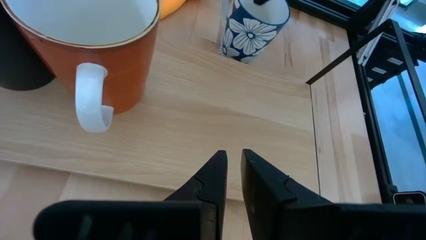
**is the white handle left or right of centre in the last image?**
left

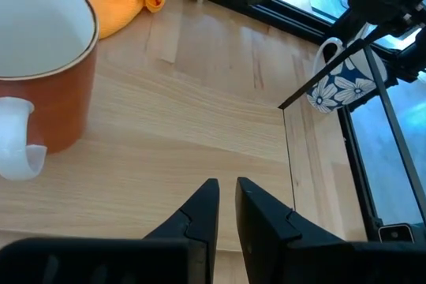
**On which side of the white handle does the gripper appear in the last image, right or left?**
right

